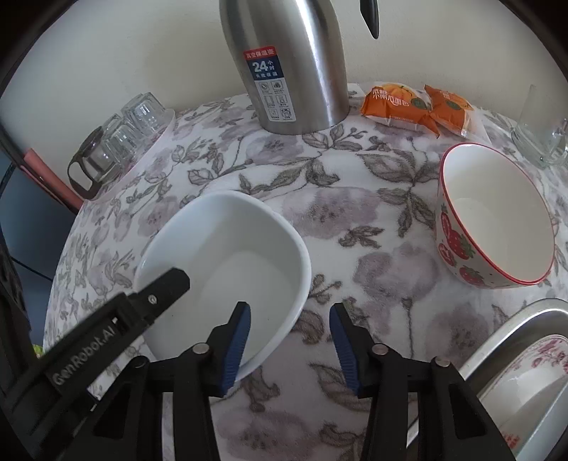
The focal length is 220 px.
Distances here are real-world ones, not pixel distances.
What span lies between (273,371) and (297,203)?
138 mm

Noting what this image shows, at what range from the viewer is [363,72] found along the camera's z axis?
10.39 inches

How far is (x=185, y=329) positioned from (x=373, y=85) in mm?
312

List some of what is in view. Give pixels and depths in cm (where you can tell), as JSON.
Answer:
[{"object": "glass mug", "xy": [540, 138]}, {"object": "steel tray", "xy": [507, 332]}, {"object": "floral plate", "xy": [525, 383]}, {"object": "white squarish bowl", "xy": [227, 262], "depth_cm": 17.9}, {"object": "strawberry-patterned bowl", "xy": [497, 216]}, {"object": "steel thermos jug", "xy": [295, 64], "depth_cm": 15.3}]

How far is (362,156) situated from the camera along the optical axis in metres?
0.19

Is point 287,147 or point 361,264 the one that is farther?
point 287,147

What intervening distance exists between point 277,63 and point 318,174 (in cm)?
12.2

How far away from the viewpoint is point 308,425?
4.55 inches

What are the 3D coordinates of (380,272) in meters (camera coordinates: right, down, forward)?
(0.068, 0.017, 0.149)

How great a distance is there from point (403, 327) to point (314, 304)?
0.219 ft

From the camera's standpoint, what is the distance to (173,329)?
129mm

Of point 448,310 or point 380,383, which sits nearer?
point 380,383

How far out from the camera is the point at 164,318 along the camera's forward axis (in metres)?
0.13

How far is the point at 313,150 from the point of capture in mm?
214

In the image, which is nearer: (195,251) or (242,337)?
(242,337)

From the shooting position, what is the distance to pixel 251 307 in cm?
16.2

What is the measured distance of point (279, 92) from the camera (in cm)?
18.4

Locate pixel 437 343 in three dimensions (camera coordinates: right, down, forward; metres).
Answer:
(0.106, 0.066, 0.117)
